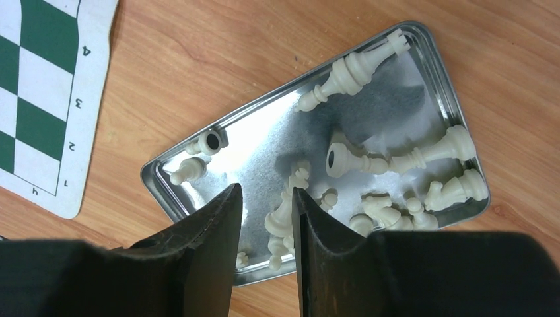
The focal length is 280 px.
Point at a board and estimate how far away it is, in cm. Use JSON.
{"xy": [53, 30], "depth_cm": 17.1}
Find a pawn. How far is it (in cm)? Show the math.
Pixel: (189, 172)
Endpoints: (176, 184), (200, 160)
Apparent size = sqrt((200 - 176)**2 + (184 - 160)**2) = 34 px
Physical size ~ 2.2 cm
Distance = focal length * physical size / apparent size = 280 * 2.2 / 34 = 18.1 cm
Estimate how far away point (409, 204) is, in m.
0.168
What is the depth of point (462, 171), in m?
0.163
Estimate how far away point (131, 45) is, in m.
0.168
